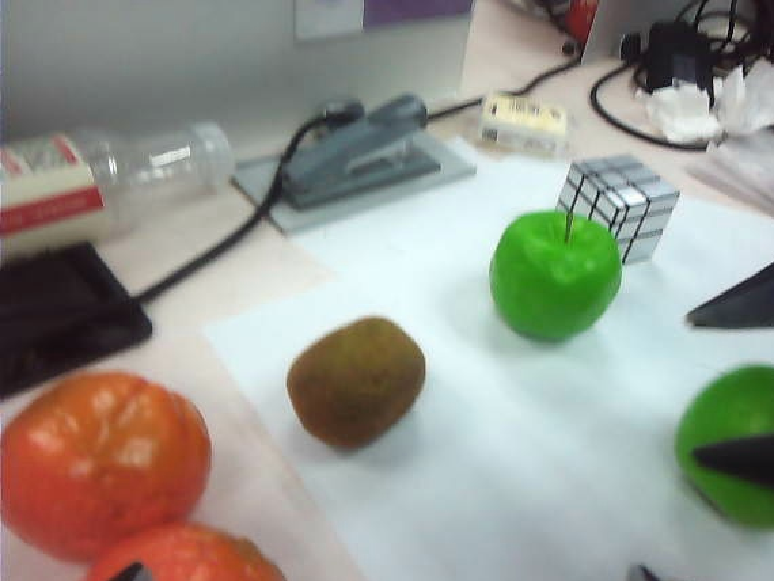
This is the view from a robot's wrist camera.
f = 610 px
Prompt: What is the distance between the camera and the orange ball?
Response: 22.1 cm

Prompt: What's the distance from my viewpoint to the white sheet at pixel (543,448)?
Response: 33.5 cm

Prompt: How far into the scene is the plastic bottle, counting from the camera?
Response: 36.2 cm

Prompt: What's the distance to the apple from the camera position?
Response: 34.4 cm

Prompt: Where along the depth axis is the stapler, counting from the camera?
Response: 44.8 cm

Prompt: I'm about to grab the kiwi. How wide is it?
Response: 6.8 cm

